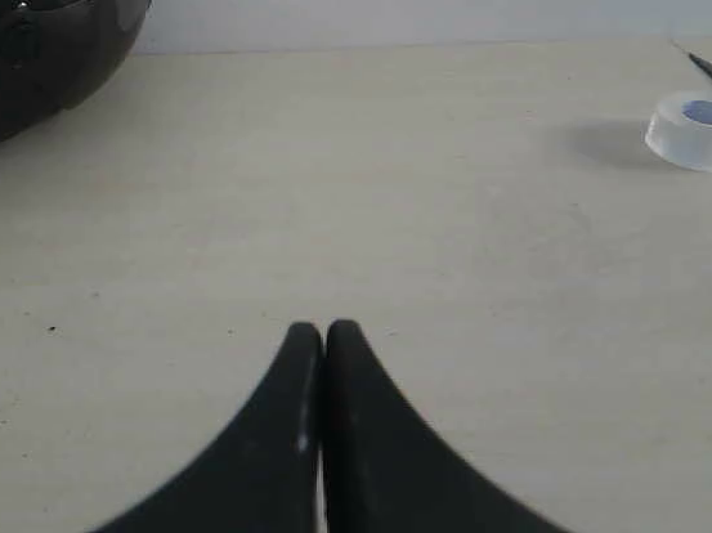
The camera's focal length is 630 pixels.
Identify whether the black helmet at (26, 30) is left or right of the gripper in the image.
Left.

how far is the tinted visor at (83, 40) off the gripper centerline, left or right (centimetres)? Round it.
Left by 18 cm.

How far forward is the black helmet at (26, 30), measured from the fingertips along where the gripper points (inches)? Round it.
14 in.

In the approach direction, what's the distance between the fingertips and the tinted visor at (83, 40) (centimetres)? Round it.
40 cm.

